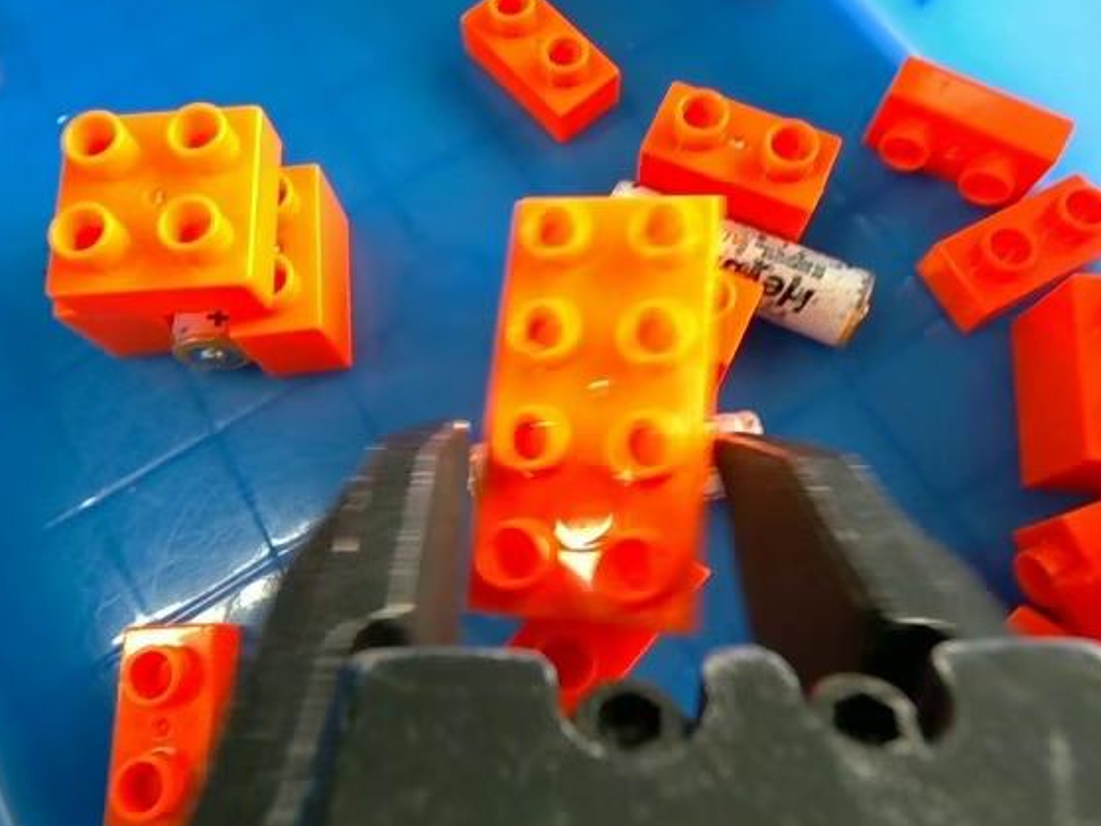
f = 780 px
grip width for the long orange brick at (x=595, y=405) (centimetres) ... 3.2
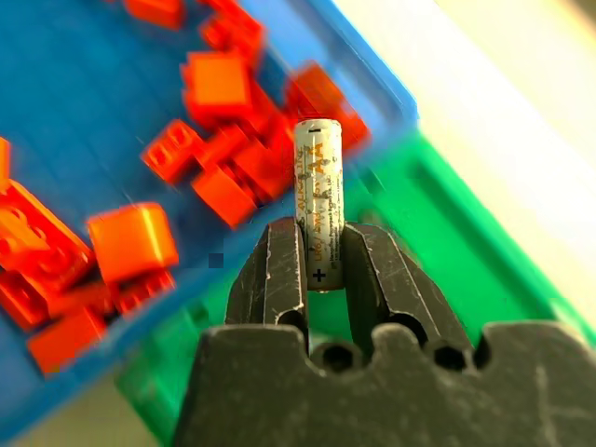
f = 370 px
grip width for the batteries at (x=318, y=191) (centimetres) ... 1.4
